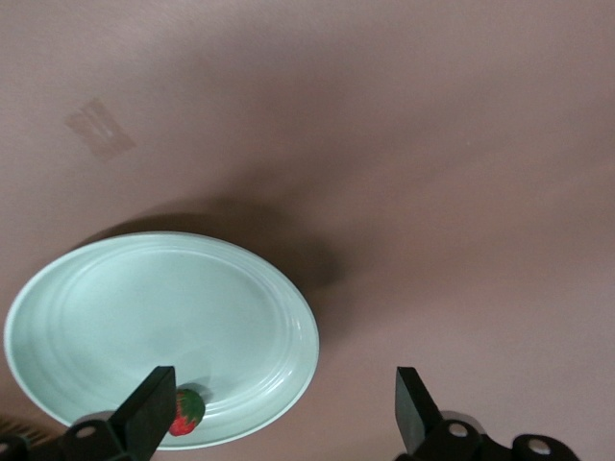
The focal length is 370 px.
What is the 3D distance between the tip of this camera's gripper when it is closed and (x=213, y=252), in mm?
94

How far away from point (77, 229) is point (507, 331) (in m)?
0.335

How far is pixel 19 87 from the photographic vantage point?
18.5cm

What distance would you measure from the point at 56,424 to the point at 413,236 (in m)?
0.320

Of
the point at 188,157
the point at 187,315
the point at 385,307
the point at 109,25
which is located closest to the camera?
the point at 109,25

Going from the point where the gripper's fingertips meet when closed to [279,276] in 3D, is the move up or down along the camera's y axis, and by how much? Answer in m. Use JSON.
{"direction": "up", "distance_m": 0.037}

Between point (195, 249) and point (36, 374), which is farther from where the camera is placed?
point (36, 374)

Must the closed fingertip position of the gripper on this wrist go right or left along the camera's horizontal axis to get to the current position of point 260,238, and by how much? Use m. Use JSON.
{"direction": "left", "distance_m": 0.022}

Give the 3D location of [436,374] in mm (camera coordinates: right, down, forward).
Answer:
(113, 125, 331)

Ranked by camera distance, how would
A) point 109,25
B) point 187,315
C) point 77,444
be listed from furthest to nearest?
point 187,315 > point 109,25 > point 77,444

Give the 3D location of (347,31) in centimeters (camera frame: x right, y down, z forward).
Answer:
(1.9, -10.5, 19.2)

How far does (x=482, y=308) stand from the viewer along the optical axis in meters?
0.300

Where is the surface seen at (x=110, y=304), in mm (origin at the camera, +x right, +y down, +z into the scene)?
(-133, 47, 246)

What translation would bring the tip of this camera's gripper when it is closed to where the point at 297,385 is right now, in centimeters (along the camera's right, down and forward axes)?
(0.0, 5.2, 11.6)

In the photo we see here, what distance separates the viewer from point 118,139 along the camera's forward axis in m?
0.203

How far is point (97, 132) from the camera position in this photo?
199mm

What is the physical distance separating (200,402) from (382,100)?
256 mm

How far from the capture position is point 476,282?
286mm

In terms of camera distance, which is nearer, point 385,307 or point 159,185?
point 159,185

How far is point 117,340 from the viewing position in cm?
26.1

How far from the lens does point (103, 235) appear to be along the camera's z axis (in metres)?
0.228

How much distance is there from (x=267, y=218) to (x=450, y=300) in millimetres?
159

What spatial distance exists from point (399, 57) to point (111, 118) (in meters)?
0.158

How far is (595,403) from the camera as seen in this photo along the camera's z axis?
38.7cm

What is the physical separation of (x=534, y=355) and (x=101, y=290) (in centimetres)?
36.2

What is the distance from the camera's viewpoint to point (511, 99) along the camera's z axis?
0.722 feet

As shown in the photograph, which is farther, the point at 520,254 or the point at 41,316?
the point at 520,254
